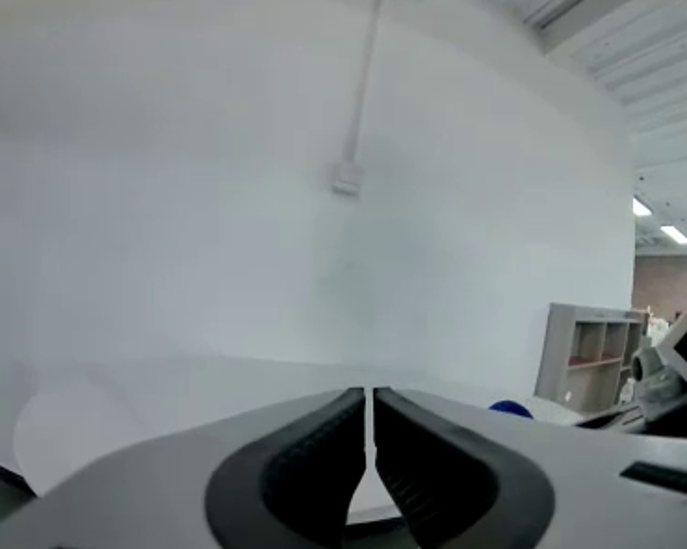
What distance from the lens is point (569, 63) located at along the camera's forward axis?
3.851 ft

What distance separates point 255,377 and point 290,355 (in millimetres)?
121

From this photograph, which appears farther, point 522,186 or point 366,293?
point 522,186

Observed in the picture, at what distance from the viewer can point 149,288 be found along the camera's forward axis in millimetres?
726

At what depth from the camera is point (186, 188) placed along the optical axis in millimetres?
742

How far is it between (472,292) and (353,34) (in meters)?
1.092

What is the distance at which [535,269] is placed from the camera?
1.066 metres

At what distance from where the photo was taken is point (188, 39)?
0.707 metres

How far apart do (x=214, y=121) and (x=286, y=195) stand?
0.329m

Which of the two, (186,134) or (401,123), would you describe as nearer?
(186,134)

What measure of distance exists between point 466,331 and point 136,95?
1.388 metres

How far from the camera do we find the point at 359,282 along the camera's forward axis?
2.853ft

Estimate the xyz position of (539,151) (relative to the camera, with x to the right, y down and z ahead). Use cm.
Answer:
(93.4, -58.4, 107.8)

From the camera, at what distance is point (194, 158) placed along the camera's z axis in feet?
2.436

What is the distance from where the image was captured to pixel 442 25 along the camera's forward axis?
94.1 cm

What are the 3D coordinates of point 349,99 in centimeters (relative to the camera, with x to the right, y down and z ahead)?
(1.5, -60.1, 85.3)

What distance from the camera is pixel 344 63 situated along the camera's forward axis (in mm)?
845

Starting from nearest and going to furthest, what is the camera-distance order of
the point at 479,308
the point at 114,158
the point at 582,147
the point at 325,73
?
the point at 114,158 → the point at 325,73 → the point at 479,308 → the point at 582,147

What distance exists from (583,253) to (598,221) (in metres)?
0.272

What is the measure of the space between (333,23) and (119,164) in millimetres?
900

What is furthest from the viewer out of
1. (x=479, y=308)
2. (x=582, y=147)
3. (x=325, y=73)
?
(x=582, y=147)

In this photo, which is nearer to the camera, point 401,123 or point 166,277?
point 166,277

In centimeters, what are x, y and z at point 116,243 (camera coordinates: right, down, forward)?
(-66.1, -7.7, 69.6)
